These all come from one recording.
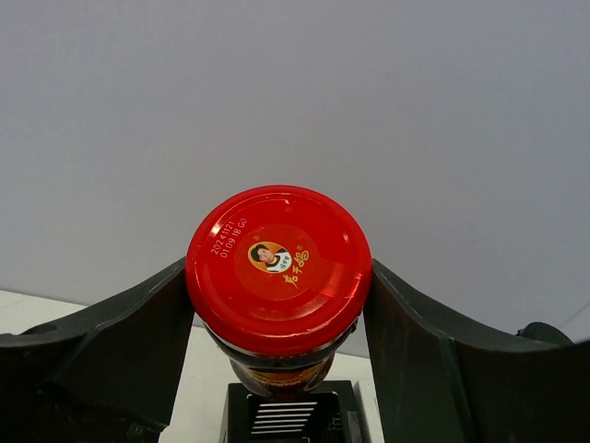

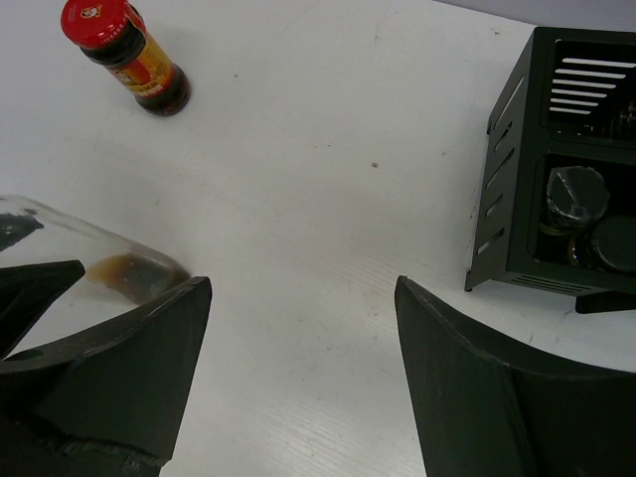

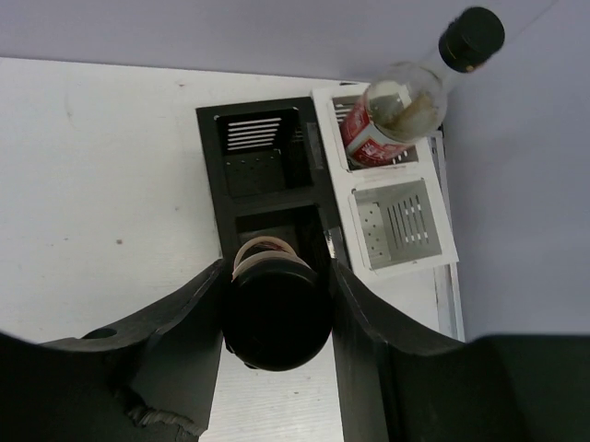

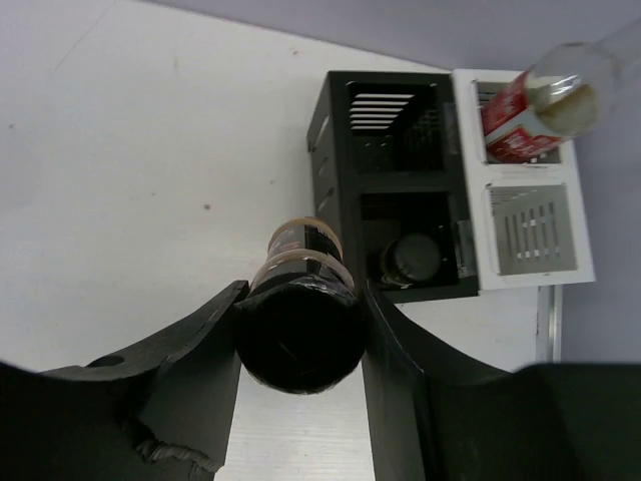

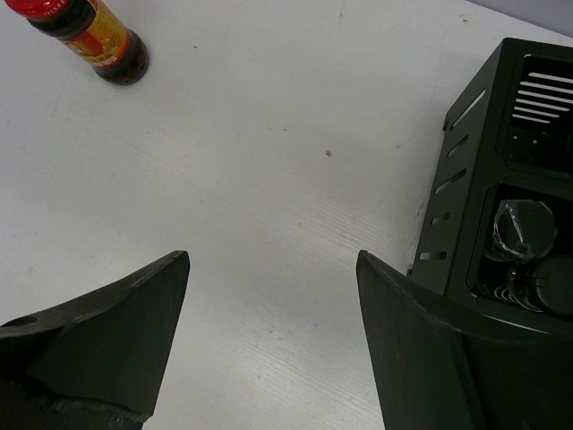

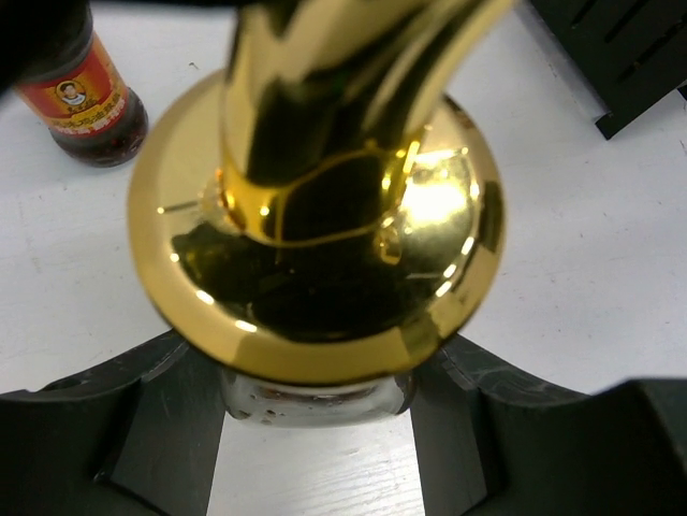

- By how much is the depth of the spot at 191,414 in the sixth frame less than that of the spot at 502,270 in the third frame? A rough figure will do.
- 34cm
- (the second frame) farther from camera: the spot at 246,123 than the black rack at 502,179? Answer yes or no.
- yes
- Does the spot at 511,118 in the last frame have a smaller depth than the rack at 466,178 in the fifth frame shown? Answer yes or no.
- no
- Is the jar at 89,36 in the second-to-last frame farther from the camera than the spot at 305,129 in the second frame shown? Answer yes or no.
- no
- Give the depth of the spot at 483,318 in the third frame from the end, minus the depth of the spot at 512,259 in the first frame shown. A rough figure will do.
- 8cm
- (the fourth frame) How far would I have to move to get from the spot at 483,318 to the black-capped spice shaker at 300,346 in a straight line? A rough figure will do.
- approximately 37cm
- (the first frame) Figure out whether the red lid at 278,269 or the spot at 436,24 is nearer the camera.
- the red lid at 278,269
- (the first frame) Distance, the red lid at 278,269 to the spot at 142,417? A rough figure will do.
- approximately 6cm
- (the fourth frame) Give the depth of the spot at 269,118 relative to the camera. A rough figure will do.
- approximately 43cm
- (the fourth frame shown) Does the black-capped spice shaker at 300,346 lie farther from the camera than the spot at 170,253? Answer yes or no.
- no
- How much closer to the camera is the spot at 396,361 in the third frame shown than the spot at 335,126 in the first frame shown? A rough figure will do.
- 23cm
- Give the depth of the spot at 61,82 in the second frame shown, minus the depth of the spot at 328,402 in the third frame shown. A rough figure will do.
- 9cm
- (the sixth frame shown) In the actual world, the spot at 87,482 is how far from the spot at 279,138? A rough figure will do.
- approximately 6cm
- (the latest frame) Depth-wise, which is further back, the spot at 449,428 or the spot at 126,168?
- the spot at 126,168
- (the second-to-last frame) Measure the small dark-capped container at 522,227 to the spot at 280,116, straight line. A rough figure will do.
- approximately 26cm
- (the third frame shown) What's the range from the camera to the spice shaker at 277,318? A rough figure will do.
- approximately 12cm
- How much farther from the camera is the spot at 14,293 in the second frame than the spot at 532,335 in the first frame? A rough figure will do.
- 3cm
